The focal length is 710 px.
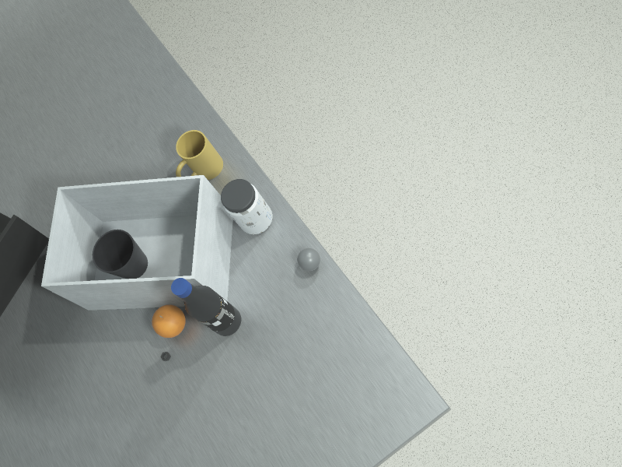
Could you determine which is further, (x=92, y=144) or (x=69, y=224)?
(x=92, y=144)

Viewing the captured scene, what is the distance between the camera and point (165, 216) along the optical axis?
1.487 meters

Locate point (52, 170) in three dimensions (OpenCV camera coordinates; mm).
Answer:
(-586, -142, 1607)

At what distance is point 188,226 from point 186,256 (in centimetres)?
6.5

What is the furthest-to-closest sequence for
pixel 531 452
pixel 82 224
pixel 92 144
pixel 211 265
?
pixel 531 452, pixel 92 144, pixel 82 224, pixel 211 265

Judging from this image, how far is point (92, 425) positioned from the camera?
4.476 ft

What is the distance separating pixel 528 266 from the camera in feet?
6.628

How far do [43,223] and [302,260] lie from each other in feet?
2.018

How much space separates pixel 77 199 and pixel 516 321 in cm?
121.9

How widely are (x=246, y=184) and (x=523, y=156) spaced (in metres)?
1.121

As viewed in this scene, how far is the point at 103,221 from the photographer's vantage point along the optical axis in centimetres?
152.1

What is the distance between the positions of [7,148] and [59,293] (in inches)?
19.77

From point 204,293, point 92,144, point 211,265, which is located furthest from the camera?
point 92,144

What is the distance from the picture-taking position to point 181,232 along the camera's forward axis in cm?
146.9

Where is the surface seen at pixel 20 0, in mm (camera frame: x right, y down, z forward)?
(-749, -600, 1830)

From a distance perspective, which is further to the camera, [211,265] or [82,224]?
[82,224]

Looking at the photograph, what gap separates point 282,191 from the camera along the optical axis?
2291 mm

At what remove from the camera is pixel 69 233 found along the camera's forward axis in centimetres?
139.5

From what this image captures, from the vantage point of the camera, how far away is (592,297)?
1949mm

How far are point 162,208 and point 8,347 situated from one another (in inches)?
17.04

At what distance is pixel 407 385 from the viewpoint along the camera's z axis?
4.115 ft

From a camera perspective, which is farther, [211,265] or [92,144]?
[92,144]

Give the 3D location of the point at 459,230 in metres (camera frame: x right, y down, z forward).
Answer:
(0.442, -0.008, 2.105)
